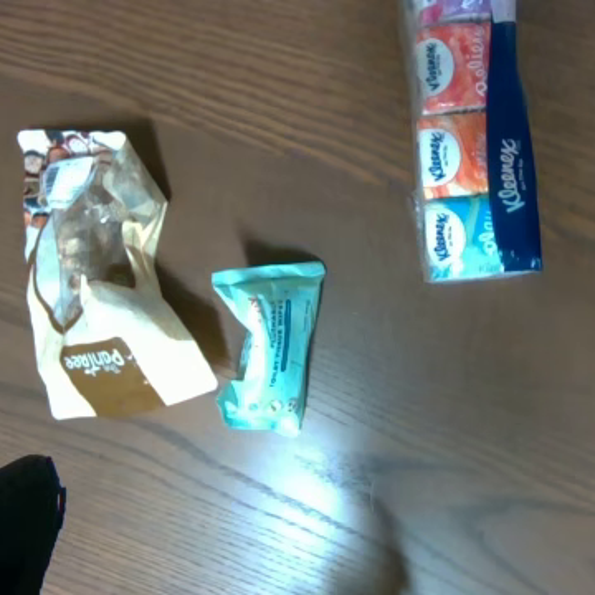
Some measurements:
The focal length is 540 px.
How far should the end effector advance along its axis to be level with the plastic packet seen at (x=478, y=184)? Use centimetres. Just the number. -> 26.5
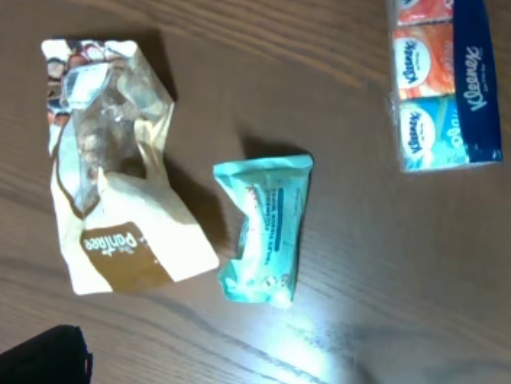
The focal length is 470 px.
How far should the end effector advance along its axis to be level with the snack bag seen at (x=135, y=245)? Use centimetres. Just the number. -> 25.2
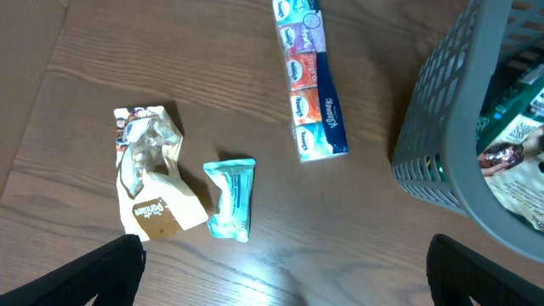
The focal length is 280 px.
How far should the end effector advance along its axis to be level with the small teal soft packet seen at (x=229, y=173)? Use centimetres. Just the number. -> 28.9
